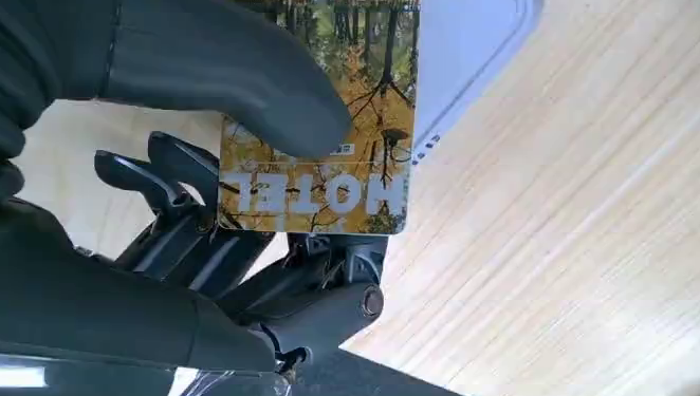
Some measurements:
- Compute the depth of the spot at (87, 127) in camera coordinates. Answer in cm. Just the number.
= 16.3
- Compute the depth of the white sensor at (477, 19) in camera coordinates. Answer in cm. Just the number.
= 13.8
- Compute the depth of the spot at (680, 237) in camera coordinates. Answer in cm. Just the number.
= 21.9
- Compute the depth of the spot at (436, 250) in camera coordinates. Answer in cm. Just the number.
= 20.8
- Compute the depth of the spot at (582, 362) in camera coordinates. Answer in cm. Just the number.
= 26.4
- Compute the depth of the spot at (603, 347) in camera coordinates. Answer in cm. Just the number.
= 25.9
